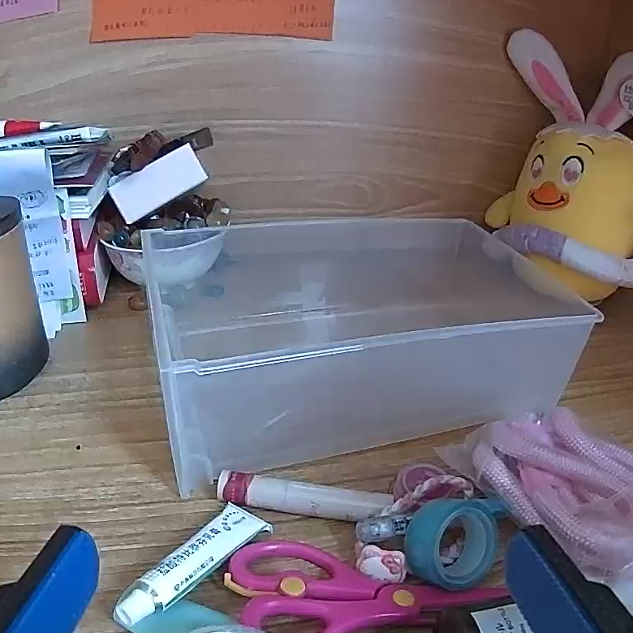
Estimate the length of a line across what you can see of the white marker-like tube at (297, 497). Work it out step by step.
Physical size ≈ 8.2 cm
Edges: (215, 485), (389, 511)
Apparent size = √((389 - 215)² + (511 - 485)²) = 176 px
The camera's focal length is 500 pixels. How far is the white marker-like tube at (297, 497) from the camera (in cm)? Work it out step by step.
Depth = focal length × physical size / apparent size = 500 × 8.2 / 176 = 23.3 cm
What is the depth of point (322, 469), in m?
0.260
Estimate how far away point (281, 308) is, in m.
0.376
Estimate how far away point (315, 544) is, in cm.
22.1
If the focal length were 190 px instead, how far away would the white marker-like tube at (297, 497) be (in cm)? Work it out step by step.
Depth = focal length × physical size / apparent size = 190 × 8.2 / 176 = 8.9 cm
